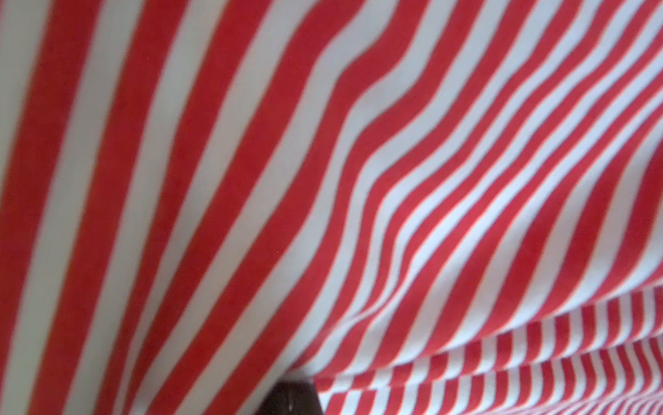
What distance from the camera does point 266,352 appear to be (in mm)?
85

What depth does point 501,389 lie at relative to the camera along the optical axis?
0.132 meters

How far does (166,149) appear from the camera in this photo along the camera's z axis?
2.44 inches

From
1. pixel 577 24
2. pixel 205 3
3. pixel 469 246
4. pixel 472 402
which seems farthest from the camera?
pixel 472 402

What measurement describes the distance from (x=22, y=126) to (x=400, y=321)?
90 millimetres

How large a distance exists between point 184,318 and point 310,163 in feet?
0.132

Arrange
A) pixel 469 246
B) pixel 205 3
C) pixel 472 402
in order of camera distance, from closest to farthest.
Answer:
pixel 205 3 < pixel 469 246 < pixel 472 402

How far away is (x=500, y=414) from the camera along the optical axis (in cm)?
14.6

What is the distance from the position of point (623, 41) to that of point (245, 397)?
0.345 ft

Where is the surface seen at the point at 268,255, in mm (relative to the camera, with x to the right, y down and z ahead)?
(-13, 9, 76)

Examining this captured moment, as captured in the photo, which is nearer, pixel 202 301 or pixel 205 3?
pixel 205 3

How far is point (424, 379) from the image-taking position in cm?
11.3

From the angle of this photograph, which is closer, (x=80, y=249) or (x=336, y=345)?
(x=80, y=249)

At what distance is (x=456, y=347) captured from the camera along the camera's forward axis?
112 mm

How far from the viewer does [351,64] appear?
0.218ft

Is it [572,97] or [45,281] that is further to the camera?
[572,97]

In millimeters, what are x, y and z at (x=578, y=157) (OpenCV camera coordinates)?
(55, -11, 92)

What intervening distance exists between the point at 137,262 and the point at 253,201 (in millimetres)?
24

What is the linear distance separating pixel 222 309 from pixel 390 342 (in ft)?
0.152

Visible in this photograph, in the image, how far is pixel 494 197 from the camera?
9.4 centimetres

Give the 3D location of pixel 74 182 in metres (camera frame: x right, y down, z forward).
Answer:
(-0.042, -0.004, 0.058)

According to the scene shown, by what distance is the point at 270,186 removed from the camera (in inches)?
2.81

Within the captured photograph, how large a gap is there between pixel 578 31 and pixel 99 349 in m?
0.108
